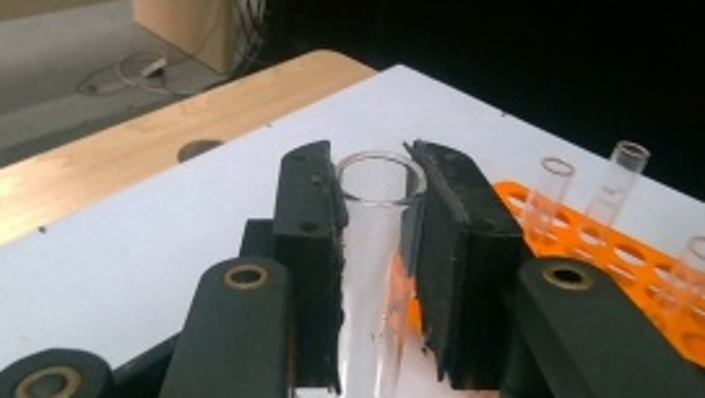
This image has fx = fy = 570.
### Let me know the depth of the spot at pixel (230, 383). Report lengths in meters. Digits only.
0.055

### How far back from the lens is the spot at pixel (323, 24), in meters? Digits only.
1.452

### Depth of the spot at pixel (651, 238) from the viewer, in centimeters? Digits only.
42.5

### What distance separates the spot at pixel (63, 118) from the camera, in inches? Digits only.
62.5

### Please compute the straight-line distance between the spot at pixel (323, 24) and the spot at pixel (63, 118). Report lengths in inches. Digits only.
31.9

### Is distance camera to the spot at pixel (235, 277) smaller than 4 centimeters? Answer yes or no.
no

